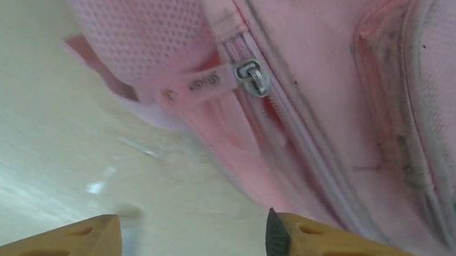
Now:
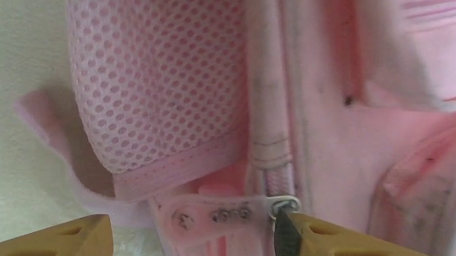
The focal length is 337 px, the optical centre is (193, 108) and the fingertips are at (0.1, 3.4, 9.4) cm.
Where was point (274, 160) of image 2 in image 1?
[228, 33]
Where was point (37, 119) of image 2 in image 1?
[77, 51]
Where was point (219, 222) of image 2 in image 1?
[196, 90]
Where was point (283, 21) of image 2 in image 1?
out of view
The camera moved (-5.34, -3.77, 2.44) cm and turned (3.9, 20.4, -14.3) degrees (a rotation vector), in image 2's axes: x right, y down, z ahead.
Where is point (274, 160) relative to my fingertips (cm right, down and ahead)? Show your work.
Match in image 1: (228, 33)
Lens distortion: small
With the camera's turn undone = (228, 33) rotated by (-3.9, -20.4, 14.3) degrees = (123, 52)
Shift in x = 123 - 274 = -151 px
Pixels from centre = 123 - 193 = -70 px
Depth = (focal length * move right - pixels from centre * move ahead) / shift = (337 * (-5.34) - (-70) * 2.44) / (-151) = (-1799.58 - (-170.8)) / (-151) = -1628.78 / (-151) = 10.8 cm
Right of the camera = (x - centre x) * depth / focal length = (274 - 193) * 10.8 / 337 = 2.6 cm
Down from the camera = (y - centre y) * depth / focal length = (160 - 108) * 10.8 / 337 = 1.7 cm
Offset = (right, down, depth) - fingertips = (2.6, 1.7, 10.8) - (0.1, 3.4, 9.4) = (2.5, -1.7, 1.4) cm
Would closing now pinch that exact spot? no
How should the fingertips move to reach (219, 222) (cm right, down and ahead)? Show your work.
Match in image 1: (196, 90)
Lens distortion: small
With the camera's turn undone = (196, 90) rotated by (-3.9, -20.4, 14.3) degrees = (74, 98)
Shift in x = 74 - 219 = -145 px
Pixels from centre = 74 - 193 = -119 px
Depth = (focal length * move right - pixels from centre * move ahead) / shift = (337 * (-5.34) - (-119) * 2.44) / (-145) = (-1799.58 - (-290.36)) / (-145) = -1509.22 / (-145) = 10.4 cm
Right of the camera = (x - centre x) * depth / focal length = (219 - 193) * 10.4 / 337 = 0.8 cm
Down from the camera = (y - centre y) * depth / focal length = (222 - 108) * 10.4 / 337 = 3.5 cm
Offset = (right, down, depth) - fingertips = (0.8, 3.5, 10.4) - (0.1, 3.4, 9.4) = (0.7, 0.1, 1.0) cm
Would closing now pinch that exact spot? maybe
